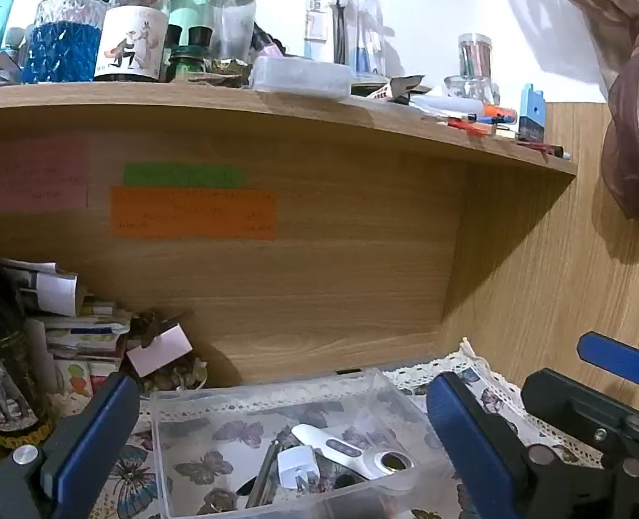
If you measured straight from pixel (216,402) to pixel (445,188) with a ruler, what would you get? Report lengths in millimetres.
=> Around 454 millimetres
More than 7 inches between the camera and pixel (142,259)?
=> Yes
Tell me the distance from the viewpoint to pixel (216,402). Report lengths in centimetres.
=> Around 36 centimetres
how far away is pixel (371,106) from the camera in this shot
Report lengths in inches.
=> Around 10 inches
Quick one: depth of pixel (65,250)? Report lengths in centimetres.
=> Around 37 centimetres
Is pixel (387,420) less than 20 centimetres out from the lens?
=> No
